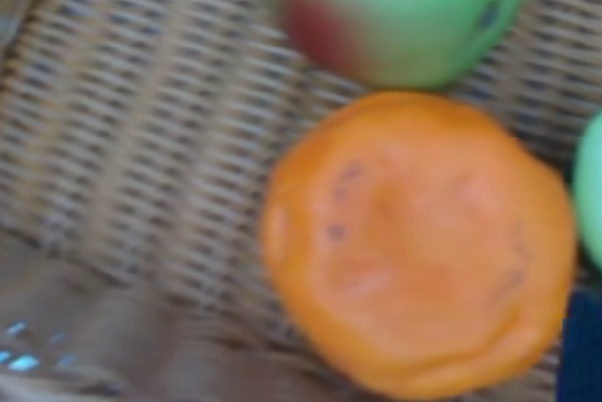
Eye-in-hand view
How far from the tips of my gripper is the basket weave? approx. 14.9 cm
